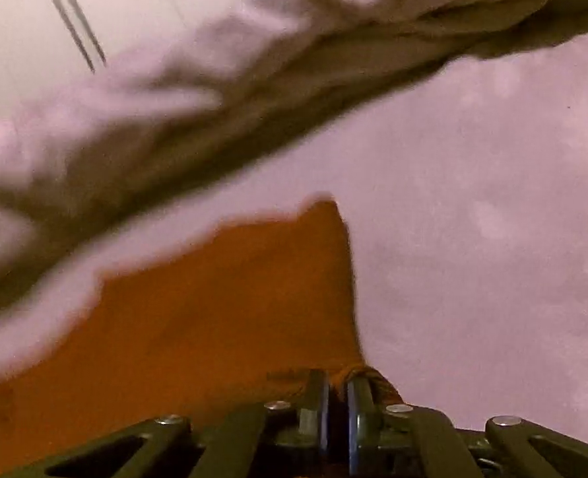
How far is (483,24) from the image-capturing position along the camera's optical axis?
1.335 ft

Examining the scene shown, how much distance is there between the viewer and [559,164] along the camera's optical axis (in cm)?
23.0

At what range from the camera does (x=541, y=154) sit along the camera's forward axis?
0.244 m

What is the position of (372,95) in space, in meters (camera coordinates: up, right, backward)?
(0.133, 0.070, -0.441)

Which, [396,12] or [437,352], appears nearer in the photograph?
[437,352]

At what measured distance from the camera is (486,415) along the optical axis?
0.462 ft

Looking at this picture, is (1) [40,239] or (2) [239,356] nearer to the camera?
(2) [239,356]

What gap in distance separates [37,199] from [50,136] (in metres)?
0.068

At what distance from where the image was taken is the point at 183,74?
1.444ft

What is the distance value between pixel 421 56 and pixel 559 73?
142 millimetres

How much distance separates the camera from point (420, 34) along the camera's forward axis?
41.7 cm

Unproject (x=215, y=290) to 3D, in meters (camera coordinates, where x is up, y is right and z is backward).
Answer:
(-0.026, -0.041, -0.258)

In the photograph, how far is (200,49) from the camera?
43.6 centimetres

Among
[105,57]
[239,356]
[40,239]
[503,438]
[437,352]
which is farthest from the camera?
[105,57]

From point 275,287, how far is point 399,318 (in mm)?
66

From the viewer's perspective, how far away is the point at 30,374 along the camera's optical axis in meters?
0.299

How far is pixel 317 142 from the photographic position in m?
0.414

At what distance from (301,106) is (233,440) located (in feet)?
1.339

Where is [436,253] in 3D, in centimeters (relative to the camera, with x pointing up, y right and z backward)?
(-0.6, 6.5, -22.0)

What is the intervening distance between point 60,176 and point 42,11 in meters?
1.739

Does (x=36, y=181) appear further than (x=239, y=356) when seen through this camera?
Yes

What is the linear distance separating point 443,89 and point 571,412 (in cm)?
30.2

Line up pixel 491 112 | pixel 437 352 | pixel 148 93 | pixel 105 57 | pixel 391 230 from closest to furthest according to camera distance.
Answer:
1. pixel 437 352
2. pixel 391 230
3. pixel 491 112
4. pixel 148 93
5. pixel 105 57
